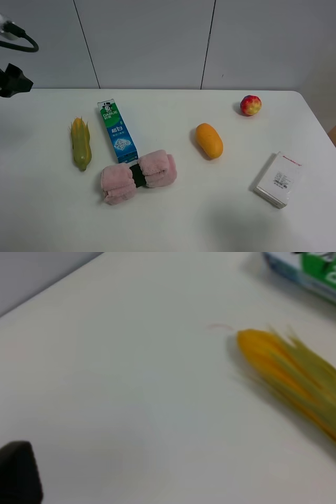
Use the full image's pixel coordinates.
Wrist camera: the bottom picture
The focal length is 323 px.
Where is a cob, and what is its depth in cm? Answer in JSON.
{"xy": [303, 384], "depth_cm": 33.8}
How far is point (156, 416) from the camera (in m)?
0.39
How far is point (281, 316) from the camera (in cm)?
38.5
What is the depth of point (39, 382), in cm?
46.1
